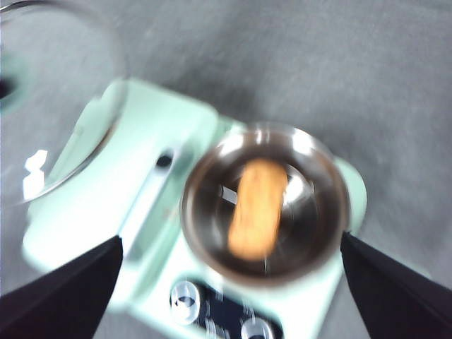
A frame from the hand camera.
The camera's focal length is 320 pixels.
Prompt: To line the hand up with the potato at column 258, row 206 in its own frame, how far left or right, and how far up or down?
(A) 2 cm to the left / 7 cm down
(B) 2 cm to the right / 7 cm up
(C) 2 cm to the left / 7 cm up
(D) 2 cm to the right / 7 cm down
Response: D

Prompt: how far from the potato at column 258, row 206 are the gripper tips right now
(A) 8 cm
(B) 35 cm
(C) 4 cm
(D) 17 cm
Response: D

